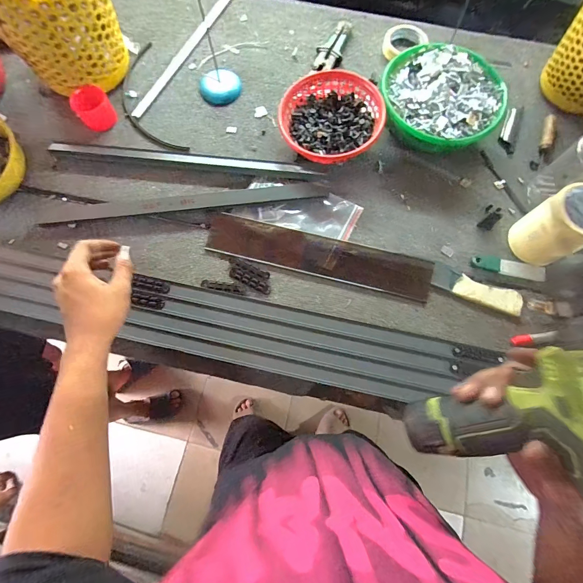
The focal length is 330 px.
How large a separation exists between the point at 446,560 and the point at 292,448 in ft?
0.733

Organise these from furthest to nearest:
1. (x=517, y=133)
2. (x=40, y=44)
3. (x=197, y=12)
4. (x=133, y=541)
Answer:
(x=133, y=541) > (x=197, y=12) > (x=517, y=133) > (x=40, y=44)

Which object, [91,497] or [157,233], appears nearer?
[91,497]

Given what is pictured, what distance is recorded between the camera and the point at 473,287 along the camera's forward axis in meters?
0.569

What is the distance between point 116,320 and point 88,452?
5.88 inches

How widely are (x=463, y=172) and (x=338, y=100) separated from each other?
282 mm

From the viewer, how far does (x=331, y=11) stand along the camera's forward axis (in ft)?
2.482

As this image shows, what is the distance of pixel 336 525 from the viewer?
271 mm

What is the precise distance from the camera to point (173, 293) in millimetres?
567

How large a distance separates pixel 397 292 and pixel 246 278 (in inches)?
10.61

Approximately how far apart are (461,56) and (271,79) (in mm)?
370

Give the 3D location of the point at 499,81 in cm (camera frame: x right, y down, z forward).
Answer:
(38.2, -38.5, 60.2)

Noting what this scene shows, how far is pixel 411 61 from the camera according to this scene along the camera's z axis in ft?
2.009

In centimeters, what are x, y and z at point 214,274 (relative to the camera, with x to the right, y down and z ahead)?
(-13.9, -3.2, 59.0)

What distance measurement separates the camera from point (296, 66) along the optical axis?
705 mm

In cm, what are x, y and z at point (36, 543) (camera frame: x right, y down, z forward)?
(-23.4, 23.1, 30.0)

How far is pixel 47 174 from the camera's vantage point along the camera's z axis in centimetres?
63.8

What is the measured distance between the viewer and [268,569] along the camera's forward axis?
218mm

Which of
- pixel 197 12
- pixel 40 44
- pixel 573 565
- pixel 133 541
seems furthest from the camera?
pixel 133 541

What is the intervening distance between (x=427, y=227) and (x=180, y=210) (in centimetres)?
46.7

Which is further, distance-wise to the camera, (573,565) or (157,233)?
(157,233)

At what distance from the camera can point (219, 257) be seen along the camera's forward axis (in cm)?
59.7

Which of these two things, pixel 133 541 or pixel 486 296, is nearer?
pixel 486 296
